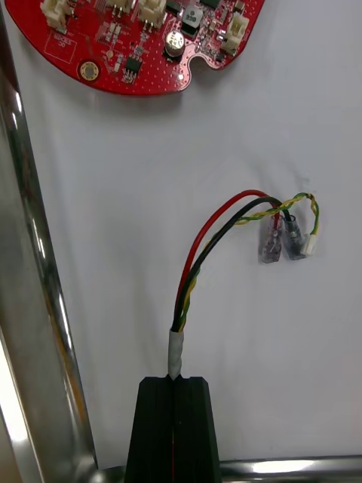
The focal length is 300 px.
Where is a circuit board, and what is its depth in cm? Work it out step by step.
Pixel: (137, 47)
Edge pixels: (34, 47), (244, 47)
Apparent size = 244 - 34 = 210 px
Physical size ~ 7.1 cm
Depth = focal length * physical size / apparent size = 300 * 7.1 / 210 = 10.1 cm
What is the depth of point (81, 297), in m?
0.142
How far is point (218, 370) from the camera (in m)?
0.153
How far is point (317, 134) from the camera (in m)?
0.119
